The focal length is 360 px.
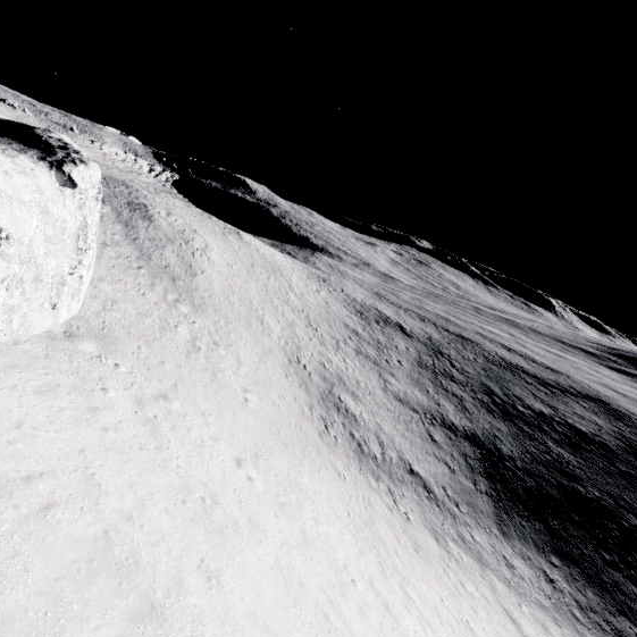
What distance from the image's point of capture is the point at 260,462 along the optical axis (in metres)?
19.9

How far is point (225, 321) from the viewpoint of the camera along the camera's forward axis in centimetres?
3347

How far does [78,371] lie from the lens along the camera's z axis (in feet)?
49.5

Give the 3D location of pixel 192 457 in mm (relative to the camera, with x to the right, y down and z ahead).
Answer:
(-5211, 5767, 15386)

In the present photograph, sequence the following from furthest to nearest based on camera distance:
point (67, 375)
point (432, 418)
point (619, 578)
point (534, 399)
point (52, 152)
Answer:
point (534, 399) → point (432, 418) → point (619, 578) → point (52, 152) → point (67, 375)

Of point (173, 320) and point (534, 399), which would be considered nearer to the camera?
point (173, 320)

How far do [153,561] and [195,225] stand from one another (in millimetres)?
43622

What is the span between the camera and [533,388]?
65841mm

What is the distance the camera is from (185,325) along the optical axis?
28.0m

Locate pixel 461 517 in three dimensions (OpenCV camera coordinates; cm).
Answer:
(1256, 1738, 3141)

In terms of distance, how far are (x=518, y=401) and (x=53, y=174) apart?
64.3 meters

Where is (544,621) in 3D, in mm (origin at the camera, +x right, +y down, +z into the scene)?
(15036, 20138, 23683)

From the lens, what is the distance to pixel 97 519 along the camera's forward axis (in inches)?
361

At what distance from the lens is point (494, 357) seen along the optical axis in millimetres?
76766

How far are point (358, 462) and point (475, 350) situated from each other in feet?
183

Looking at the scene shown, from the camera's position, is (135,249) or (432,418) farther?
(432,418)

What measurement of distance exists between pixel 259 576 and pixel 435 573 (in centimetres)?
1617

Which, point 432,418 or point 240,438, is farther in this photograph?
point 432,418

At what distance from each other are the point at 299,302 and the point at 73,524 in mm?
44878

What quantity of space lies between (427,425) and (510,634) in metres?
22.4

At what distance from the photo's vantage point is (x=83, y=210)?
680 inches

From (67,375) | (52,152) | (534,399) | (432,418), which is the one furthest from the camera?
(534,399)

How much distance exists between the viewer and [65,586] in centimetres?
716
